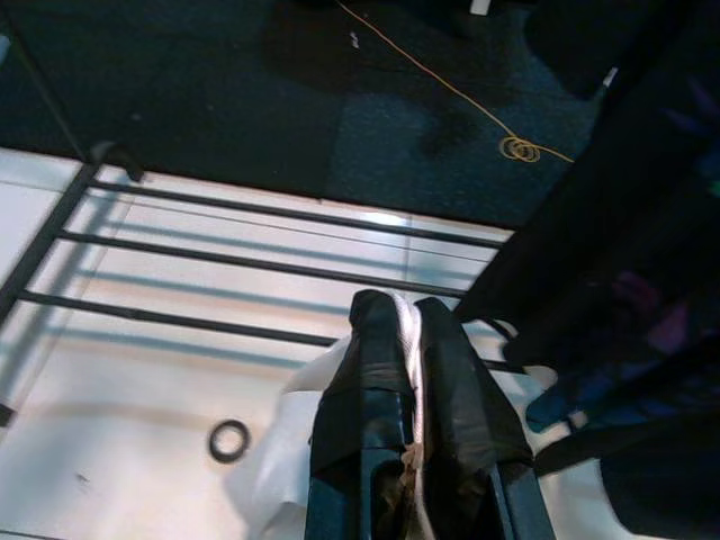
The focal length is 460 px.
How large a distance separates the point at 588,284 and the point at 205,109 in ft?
2.96

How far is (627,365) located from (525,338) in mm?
124

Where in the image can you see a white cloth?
(280, 451)

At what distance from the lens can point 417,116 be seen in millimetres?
1070

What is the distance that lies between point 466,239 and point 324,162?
0.34 meters

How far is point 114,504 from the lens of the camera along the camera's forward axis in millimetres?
594

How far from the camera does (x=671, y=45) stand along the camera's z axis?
28.4 centimetres

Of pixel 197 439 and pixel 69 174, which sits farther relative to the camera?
pixel 69 174

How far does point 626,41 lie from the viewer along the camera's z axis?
30.9cm

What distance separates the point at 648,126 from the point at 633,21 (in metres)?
0.07

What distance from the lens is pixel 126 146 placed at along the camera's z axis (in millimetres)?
933

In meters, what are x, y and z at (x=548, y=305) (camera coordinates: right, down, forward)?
(0.186, 0.040, 0.445)

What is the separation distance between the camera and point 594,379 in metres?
0.40

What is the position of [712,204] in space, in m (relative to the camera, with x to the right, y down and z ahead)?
(0.221, -0.038, 0.283)

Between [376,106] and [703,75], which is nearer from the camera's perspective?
[703,75]

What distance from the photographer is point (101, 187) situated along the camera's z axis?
2.669ft

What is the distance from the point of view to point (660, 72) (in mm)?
287
